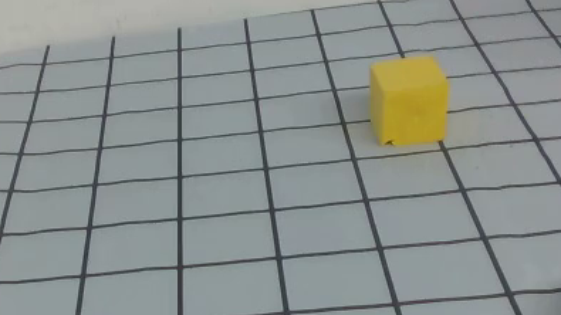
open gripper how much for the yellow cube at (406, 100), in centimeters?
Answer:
4.1 cm
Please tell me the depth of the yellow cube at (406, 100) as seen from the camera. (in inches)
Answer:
18.5 in
